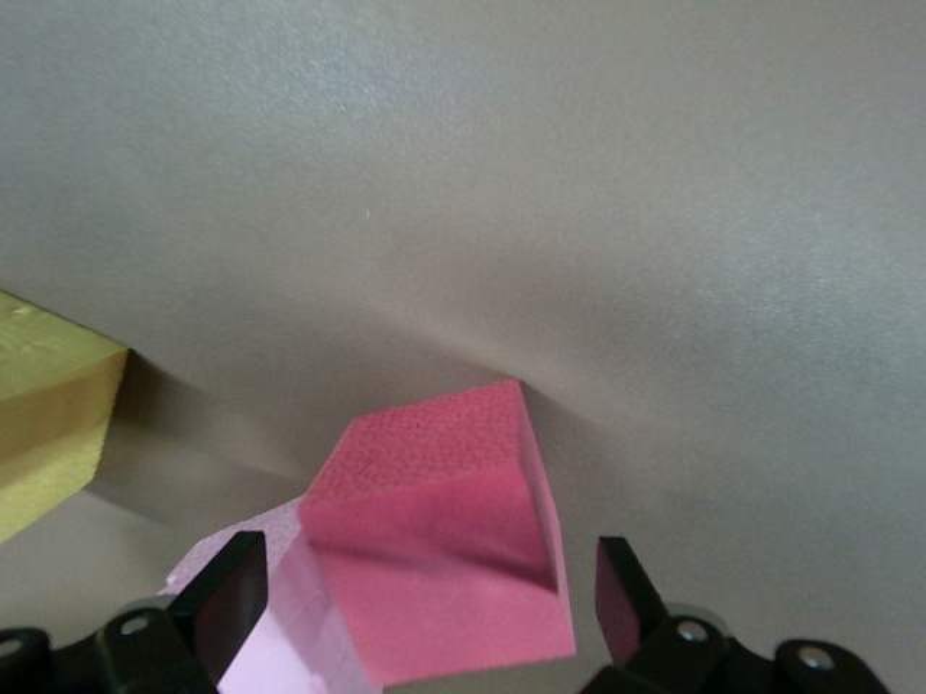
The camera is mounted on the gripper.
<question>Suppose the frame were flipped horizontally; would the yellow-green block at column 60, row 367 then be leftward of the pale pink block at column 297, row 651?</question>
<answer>no</answer>
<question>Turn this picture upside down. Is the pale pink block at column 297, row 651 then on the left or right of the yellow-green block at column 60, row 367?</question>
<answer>left</answer>
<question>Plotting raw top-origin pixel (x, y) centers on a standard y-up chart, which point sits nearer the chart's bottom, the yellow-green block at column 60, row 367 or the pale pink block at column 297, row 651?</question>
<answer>the yellow-green block</answer>
